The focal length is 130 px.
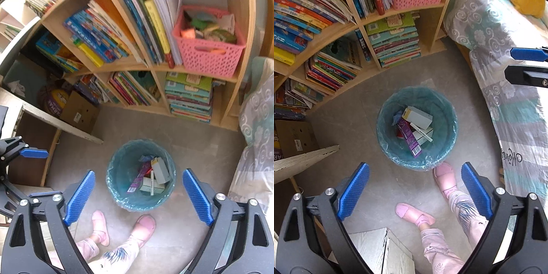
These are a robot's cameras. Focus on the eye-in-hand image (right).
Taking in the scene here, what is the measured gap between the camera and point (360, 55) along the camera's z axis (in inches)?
23.12

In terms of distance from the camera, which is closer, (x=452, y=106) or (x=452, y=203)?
(x=452, y=106)

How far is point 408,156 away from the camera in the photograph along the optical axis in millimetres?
437

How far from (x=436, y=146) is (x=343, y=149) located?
1.653 ft

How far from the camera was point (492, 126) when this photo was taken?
0.667 meters

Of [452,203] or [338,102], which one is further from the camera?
[338,102]

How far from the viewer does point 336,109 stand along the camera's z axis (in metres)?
0.630

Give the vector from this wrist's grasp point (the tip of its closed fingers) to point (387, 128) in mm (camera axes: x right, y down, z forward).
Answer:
(-86, -58, 314)

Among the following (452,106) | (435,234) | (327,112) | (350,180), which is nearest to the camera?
(350,180)

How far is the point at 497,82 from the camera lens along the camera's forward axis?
377mm

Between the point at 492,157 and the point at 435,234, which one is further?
the point at 492,157

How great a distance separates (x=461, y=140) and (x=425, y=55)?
0.519 m

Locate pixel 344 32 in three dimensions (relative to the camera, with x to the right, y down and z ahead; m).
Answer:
(-0.202, -0.305, 0.252)

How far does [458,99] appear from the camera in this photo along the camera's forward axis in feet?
2.150

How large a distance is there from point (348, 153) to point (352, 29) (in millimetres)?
587

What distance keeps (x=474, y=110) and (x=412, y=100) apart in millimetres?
406

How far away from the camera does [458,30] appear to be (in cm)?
38.5

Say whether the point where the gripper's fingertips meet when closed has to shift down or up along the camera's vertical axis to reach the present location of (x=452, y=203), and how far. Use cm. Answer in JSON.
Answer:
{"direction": "down", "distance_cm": 27.1}

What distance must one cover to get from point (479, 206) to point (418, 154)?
0.373m

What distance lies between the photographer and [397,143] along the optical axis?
0.532 m

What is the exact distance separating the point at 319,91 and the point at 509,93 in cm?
83.9

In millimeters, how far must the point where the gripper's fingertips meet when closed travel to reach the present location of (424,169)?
264

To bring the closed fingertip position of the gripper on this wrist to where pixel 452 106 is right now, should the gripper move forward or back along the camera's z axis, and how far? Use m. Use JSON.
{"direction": "forward", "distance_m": 0.236}

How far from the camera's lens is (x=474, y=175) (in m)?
0.089

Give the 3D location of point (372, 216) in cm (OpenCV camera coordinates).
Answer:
(-24.3, 49.5, 66.7)

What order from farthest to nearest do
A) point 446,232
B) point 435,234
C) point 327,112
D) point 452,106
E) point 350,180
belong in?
point 446,232 → point 327,112 → point 435,234 → point 452,106 → point 350,180

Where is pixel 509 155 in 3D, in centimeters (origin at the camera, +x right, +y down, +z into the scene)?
(46.3, 9.4, 48.1)
